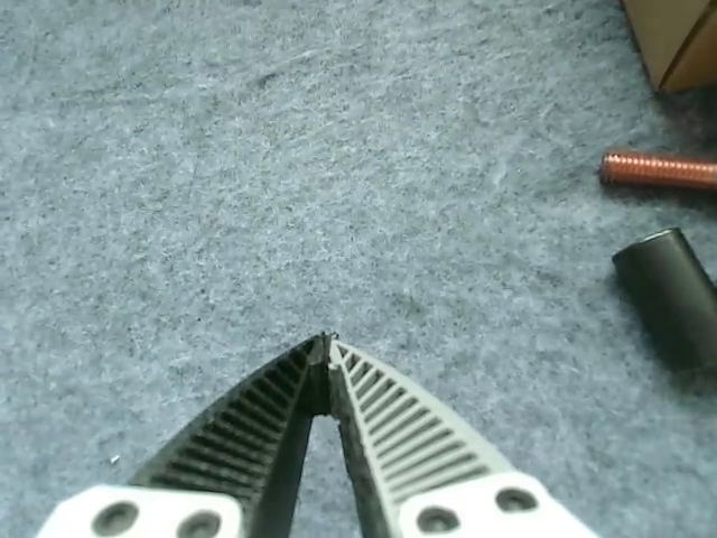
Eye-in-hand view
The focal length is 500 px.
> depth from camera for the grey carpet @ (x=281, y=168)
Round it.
0.17 m
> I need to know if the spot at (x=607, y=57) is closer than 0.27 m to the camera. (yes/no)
yes
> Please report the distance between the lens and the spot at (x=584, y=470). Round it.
0.13 m
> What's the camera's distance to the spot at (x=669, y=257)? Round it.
0.13 m
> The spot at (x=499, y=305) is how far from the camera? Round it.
0.15 m
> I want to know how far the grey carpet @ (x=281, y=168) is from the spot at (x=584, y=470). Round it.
0.13 m
